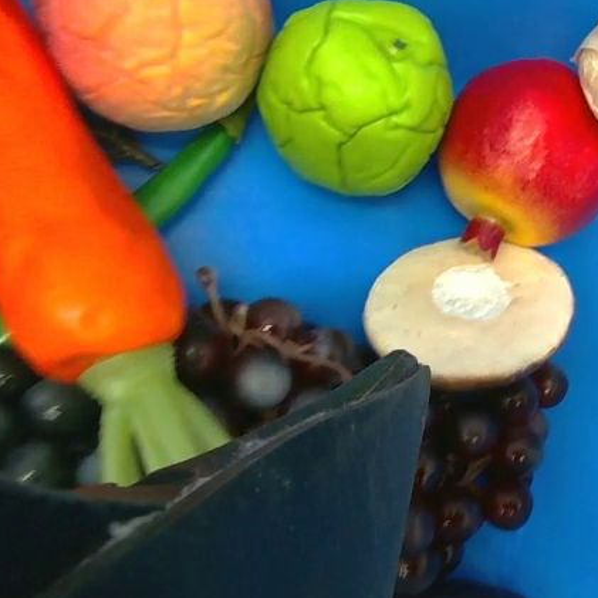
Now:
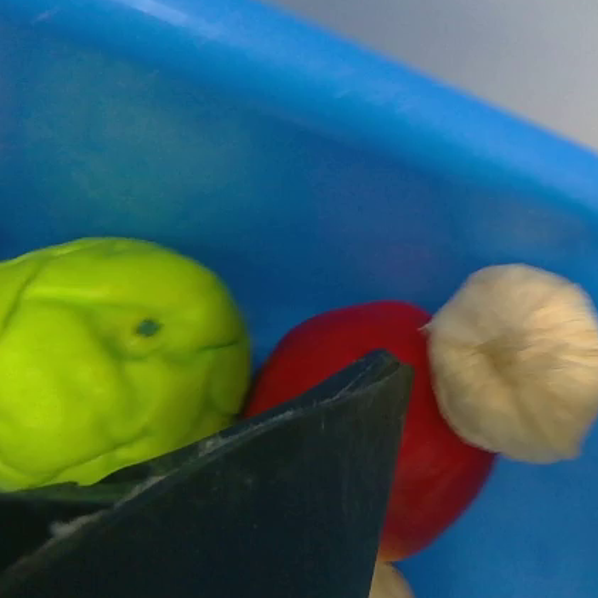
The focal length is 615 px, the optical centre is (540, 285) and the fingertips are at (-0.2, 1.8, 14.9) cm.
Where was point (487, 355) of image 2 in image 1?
out of view
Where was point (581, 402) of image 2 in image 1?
out of view
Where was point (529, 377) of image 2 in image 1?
out of view
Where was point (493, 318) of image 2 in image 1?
out of view
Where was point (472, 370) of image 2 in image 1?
out of view
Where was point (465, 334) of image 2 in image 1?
out of view
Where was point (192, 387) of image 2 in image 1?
[429, 84]
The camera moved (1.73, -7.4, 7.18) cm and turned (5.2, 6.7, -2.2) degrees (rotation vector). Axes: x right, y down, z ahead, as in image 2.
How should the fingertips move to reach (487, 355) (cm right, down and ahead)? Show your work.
In image 1: out of view, so can't triangulate
Estimated depth ≈ 14.2 cm
Right of the camera = (x − centre x) × depth ÷ focal length = (487 − 540) × 14.2 ÷ 615 = -1.2 cm
Down from the camera = (y − centre y) × depth ÷ focal length = (355 − 285) × 14.2 ÷ 615 = 1.6 cm
From the fingertips = (right, down, depth) − fingertips = (-1.2, 1.6, 14.2) − (-0.2, 1.8, 14.9) = (-1.0, -0.2, -0.7) cm
Between the fingers? yes
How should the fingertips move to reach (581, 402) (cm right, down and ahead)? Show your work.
In image 1: out of view, so can't triangulate
Estimated depth ≈ 14.1 cm
Right of the camera = (x − centre x) × depth ÷ focal length = (581 − 540) × 14.1 ÷ 615 = 0.9 cm
Down from the camera = (y − centre y) × depth ÷ focal length = (402 − 285) × 14.1 ÷ 615 = 2.7 cm
From the fingertips = (right, down, depth) − fingertips = (0.9, 2.7, 14.1) − (-0.2, 1.8, 14.9) = (1.1, 0.9, -0.8) cm
Between the fingers? yes
